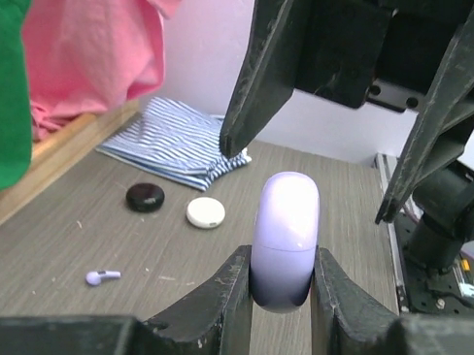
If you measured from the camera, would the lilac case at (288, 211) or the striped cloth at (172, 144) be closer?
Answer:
lilac case
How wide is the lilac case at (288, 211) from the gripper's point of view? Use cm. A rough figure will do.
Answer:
2
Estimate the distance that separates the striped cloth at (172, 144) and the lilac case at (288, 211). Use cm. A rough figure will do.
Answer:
54
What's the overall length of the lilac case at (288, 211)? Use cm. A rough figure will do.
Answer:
5
